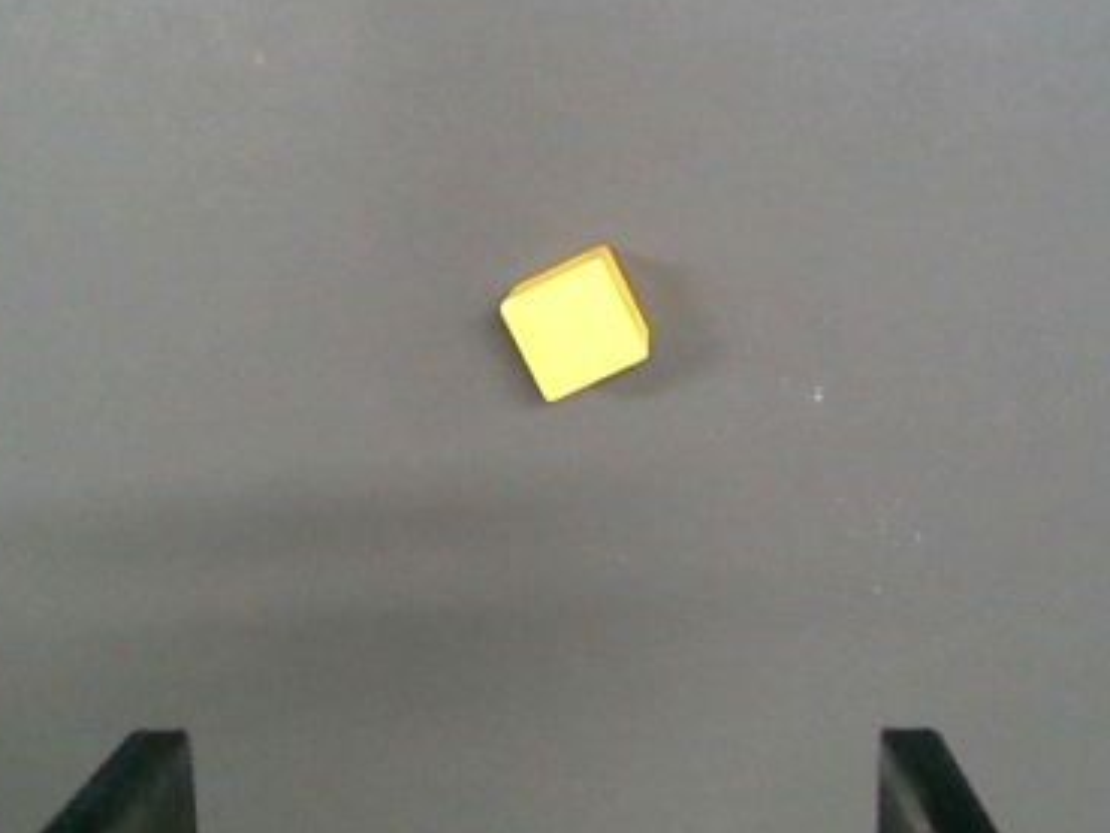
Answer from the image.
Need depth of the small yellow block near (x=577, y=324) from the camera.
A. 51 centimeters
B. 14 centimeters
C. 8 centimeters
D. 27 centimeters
A
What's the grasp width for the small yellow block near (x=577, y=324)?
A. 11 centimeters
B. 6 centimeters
B
